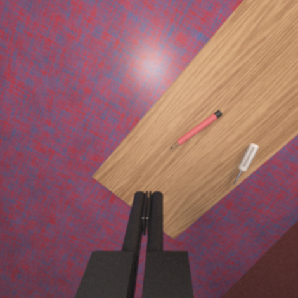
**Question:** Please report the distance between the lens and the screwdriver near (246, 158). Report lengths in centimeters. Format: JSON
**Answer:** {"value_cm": 30.4}

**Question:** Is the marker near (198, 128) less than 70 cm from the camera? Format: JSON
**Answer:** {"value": true}

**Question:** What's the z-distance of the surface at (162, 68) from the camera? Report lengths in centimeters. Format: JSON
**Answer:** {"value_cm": 29.8}

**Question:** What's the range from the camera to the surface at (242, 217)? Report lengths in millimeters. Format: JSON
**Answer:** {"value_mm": 362}

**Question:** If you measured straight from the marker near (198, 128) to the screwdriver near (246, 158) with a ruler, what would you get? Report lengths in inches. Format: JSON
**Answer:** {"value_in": 4.4}

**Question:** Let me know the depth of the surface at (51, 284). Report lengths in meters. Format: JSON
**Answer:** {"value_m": 0.496}

